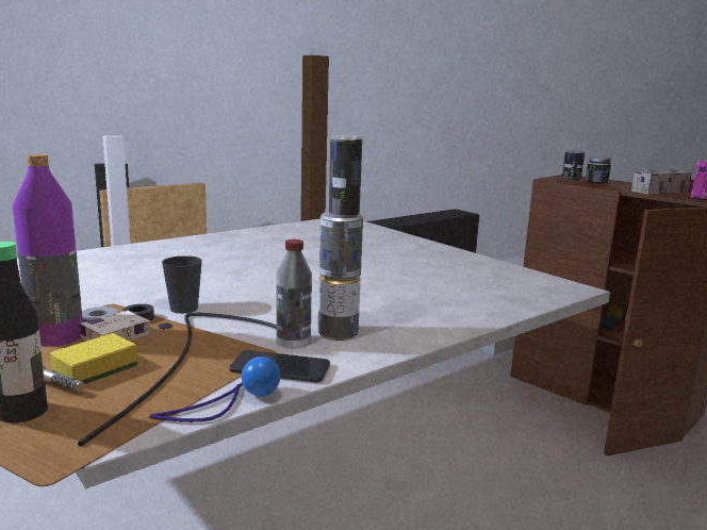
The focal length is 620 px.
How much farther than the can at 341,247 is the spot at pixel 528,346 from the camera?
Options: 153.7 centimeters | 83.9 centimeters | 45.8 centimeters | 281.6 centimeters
153.7 centimeters
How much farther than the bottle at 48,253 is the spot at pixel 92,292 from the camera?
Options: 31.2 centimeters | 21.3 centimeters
31.2 centimeters
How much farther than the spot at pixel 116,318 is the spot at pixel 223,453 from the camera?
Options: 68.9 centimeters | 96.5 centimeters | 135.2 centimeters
96.5 centimeters
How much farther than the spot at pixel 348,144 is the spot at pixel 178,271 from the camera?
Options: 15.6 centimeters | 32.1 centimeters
15.6 centimeters
